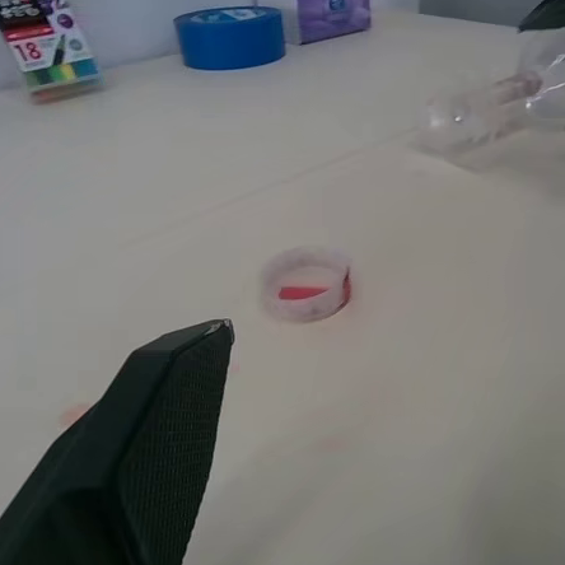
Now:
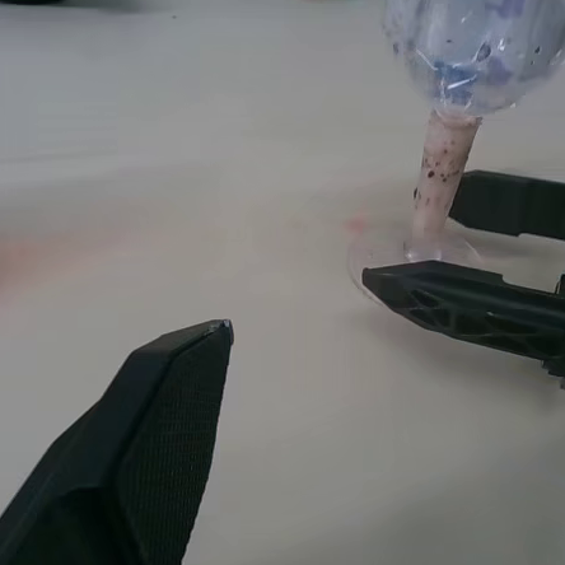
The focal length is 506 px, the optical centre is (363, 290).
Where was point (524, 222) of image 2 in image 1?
moved
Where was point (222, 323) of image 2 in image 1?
on the gripper
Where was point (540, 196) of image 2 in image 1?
moved
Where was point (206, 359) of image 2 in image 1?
on the gripper
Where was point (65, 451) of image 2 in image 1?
on the gripper
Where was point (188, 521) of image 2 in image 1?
on the gripper
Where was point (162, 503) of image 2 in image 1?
on the gripper
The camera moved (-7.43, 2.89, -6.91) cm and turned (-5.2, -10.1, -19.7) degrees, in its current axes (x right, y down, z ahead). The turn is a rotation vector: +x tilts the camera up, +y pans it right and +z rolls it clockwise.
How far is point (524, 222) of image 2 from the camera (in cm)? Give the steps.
In image 1: it moved, so can't triangulate
Estimated depth ≈ 23.5 cm
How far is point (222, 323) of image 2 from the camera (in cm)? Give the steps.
In image 1: it moves with the camera, so can't triangulate
Estimated depth ≈ 10.0 cm
